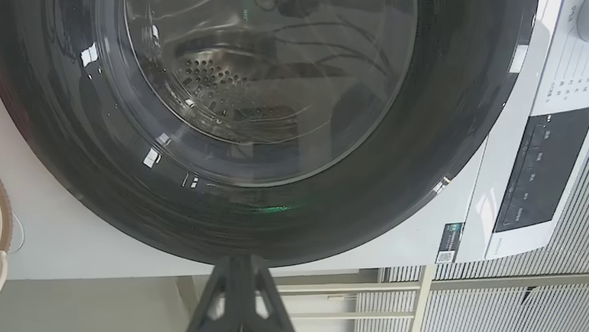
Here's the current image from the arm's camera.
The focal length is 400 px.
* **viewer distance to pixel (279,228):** 18 inches
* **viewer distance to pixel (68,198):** 19 inches
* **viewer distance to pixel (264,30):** 17 inches
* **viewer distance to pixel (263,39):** 17 inches
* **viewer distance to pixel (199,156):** 19 inches
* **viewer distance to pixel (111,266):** 21 inches
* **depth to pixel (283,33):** 17 inches
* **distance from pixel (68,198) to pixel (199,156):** 7 inches
